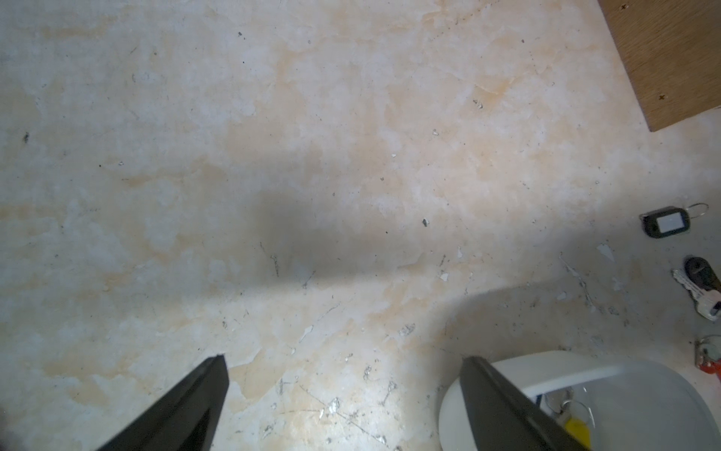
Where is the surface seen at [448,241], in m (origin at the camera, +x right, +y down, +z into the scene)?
(0.084, 0.012, 0.219)

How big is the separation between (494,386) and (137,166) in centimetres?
26.3

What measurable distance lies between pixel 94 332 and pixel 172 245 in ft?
0.247

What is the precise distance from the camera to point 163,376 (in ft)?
0.592

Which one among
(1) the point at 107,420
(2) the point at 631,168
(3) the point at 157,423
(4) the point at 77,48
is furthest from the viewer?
(2) the point at 631,168

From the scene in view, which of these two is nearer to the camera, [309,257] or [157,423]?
[157,423]

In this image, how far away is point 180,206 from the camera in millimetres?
199

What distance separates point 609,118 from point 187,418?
1.290 feet

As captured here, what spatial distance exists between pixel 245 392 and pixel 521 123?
1.067ft

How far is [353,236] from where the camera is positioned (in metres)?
0.211

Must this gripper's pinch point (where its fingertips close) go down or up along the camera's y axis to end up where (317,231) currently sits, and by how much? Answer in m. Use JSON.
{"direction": "up", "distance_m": 0.046}

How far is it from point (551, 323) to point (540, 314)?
0.47 inches

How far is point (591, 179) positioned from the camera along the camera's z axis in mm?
244

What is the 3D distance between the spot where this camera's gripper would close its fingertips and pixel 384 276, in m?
0.117

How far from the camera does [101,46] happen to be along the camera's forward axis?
0.696ft

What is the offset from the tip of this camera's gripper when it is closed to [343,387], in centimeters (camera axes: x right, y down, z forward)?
(-0.6, 6.5, 9.7)

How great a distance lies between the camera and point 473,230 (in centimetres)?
22.3

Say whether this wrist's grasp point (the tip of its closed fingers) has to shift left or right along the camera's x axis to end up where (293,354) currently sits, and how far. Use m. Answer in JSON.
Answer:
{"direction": "left", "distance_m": 0.045}

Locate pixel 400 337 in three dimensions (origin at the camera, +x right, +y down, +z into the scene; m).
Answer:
(0.039, 0.084, 0.202)

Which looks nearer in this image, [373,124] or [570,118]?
[373,124]

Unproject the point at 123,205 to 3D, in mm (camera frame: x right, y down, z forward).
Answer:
(-177, -15, 195)

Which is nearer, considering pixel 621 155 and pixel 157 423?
pixel 157 423

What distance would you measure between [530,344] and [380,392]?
13.4 centimetres

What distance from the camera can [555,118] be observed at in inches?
9.85

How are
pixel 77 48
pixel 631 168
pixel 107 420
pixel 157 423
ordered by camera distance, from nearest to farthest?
pixel 157 423
pixel 107 420
pixel 77 48
pixel 631 168

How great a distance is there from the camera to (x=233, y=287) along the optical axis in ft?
0.638

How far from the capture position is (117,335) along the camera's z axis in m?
0.181
